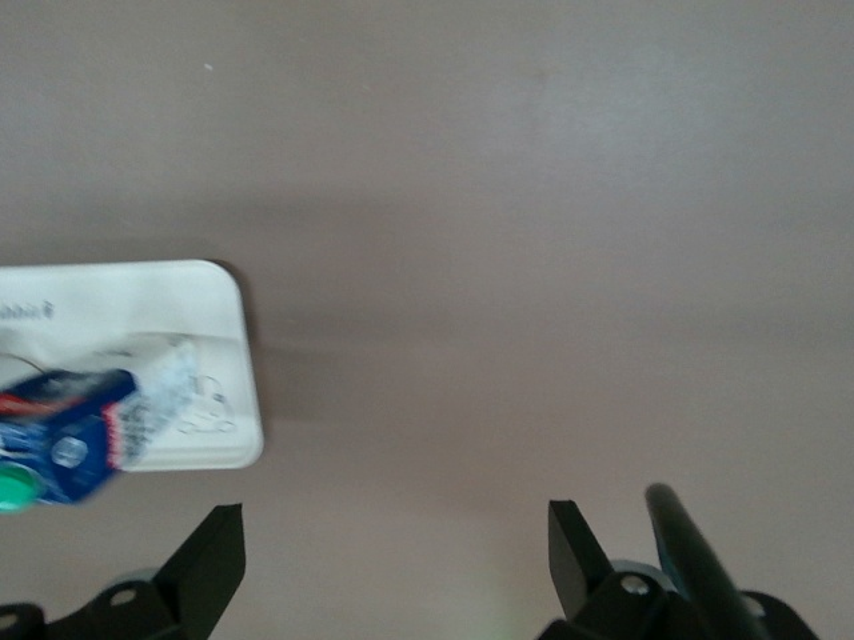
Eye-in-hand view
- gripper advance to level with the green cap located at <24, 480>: 15 cm
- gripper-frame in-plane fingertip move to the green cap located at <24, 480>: 24 cm to the left, then 6 cm down
